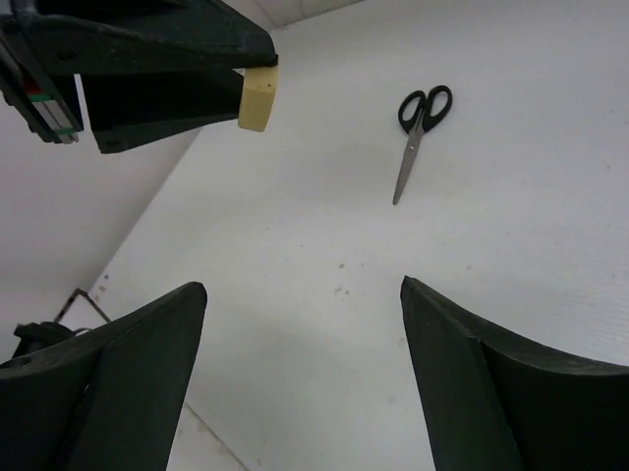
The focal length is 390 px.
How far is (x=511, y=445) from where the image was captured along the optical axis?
0.218 ft

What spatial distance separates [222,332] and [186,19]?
37.3 cm

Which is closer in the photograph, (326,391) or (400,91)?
(326,391)

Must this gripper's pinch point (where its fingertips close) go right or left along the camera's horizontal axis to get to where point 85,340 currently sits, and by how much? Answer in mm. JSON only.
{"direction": "left", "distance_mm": 48}

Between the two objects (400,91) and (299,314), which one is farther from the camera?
(400,91)

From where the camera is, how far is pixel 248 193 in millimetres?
579

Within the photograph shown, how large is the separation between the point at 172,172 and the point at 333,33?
0.412 metres

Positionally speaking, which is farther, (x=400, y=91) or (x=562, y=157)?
(x=400, y=91)

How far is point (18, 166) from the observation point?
2.126 ft

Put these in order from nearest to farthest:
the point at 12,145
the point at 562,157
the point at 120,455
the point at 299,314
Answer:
the point at 120,455 < the point at 562,157 < the point at 299,314 < the point at 12,145

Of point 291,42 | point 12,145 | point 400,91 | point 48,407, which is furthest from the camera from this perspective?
point 291,42

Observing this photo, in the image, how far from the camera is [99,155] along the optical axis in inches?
28.52

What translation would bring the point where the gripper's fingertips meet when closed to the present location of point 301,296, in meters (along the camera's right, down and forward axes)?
(-0.011, 0.043, 0.265)

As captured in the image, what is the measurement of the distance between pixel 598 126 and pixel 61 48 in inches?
14.75

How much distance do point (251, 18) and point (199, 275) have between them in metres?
0.653

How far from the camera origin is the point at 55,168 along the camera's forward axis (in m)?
0.682

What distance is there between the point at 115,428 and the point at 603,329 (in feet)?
0.929

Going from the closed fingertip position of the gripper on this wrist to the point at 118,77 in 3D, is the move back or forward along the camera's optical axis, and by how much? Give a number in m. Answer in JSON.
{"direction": "forward", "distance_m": 0.023}

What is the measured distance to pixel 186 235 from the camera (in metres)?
0.623

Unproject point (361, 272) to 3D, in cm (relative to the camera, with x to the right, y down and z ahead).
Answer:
(4.4, 3.4, 38.5)

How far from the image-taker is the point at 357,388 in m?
0.325

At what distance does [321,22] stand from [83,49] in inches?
28.73

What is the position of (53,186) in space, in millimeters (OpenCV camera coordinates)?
(-470, -92, 686)

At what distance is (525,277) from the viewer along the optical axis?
0.292 m

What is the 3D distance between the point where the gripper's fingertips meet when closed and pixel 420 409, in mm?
194

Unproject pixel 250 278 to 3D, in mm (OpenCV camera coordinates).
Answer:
(-81, 49, 477)

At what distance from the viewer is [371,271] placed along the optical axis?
0.379 meters
